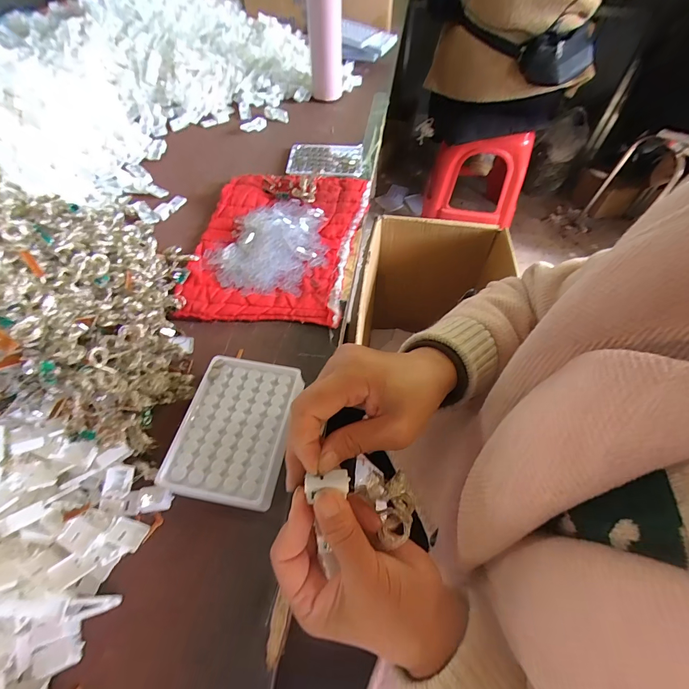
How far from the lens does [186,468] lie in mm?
303

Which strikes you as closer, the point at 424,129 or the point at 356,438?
the point at 356,438

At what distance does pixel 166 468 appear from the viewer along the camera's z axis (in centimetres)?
30.3

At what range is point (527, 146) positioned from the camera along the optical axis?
127.1cm

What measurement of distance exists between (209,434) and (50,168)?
1.775 feet

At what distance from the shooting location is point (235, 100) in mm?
768

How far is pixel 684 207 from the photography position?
0.186 meters

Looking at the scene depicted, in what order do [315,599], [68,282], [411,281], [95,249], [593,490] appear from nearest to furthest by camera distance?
[593,490] < [315,599] < [68,282] < [95,249] < [411,281]

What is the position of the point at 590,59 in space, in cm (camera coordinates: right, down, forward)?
(73.6, -85.0, 104.1)

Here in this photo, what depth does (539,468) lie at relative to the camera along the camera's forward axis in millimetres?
195

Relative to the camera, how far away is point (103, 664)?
0.256 metres

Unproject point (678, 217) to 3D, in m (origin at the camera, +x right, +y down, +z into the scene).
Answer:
(0.179, -0.068, 0.186)

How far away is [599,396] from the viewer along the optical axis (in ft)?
0.588

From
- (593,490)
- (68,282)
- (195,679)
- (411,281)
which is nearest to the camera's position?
(593,490)

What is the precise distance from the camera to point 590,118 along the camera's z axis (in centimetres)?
153.1

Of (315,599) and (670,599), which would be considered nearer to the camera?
(670,599)

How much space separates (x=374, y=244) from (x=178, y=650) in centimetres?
74.9

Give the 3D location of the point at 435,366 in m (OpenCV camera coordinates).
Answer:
(0.067, 0.016, 0.256)

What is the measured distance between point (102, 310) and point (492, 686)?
423mm

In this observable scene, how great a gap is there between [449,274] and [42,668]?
101.7 cm

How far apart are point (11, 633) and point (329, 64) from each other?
3.568 ft

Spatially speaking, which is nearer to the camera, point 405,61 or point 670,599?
point 670,599

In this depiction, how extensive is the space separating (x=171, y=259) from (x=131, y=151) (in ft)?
1.029
